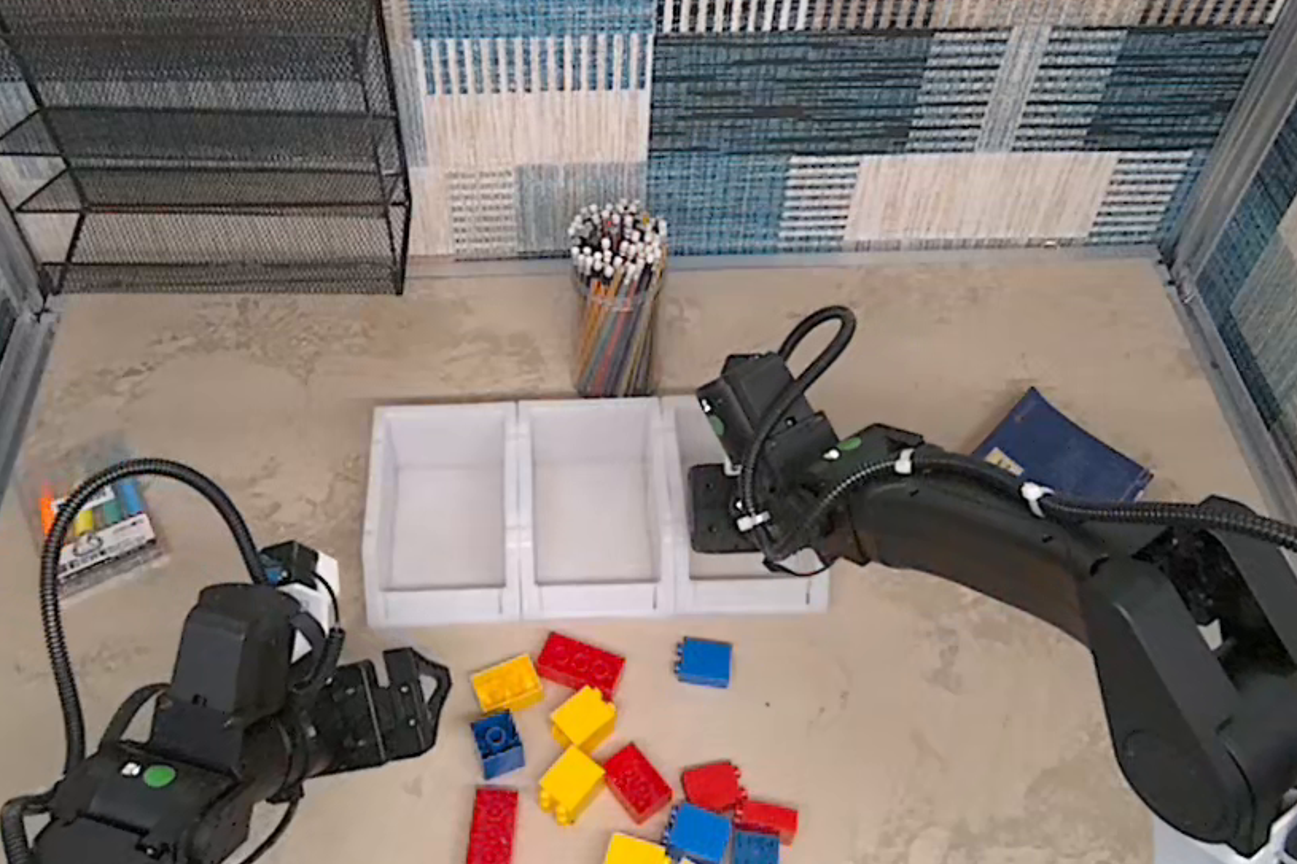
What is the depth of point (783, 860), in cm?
85.6
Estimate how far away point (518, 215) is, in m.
1.220
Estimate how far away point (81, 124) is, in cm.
112.6
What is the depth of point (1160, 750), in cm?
52.9
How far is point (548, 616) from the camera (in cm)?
94.2
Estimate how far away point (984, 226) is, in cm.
125.2
